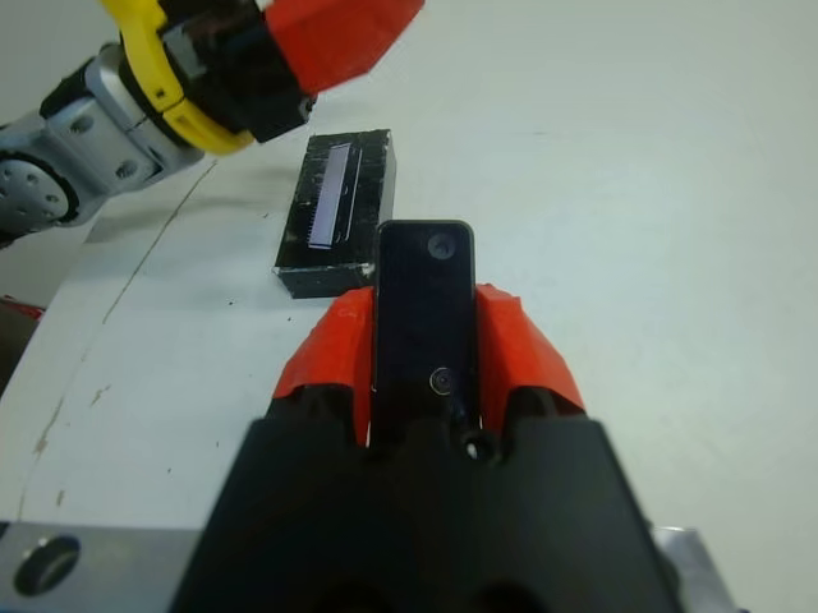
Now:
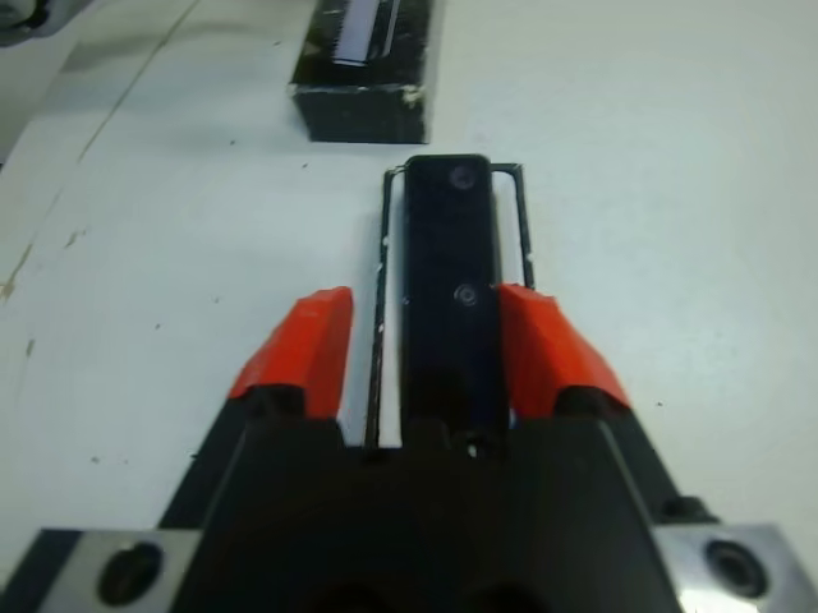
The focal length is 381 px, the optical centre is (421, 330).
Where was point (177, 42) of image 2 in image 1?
[184, 217]
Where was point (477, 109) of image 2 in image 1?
hidden
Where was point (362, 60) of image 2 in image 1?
[329, 244]
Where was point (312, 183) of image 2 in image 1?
[294, 335]
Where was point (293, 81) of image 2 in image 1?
[276, 264]
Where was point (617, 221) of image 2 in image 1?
hidden
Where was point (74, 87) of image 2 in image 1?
[97, 257]
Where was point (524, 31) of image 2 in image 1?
[461, 194]
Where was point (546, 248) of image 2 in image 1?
hidden
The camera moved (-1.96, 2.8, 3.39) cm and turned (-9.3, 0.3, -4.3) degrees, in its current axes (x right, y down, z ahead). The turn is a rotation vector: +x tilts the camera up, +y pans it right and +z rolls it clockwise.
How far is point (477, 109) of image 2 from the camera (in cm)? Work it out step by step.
Same point in image 1: hidden, so can't triangulate
Depth by eye: about 17.0 cm
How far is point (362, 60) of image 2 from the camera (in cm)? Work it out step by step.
Same point in image 1: (329, 244)
Lens distortion: small
Without the rotation = (329, 244) rotated by (9.3, -0.3, 4.3) degrees = (331, 169)
Disparity in y = 169 - 60 = 109 px
Pixels from centre = 169 - 330 = -161 px
Depth = (focal length * move down - pixels from centre * move ahead) / disparity = (381 * 2.8 - (-161) * 3.39) / 109 = (1066.8 - (-545.79)) / 109 = 1612.59 / 109 = 14.8 cm
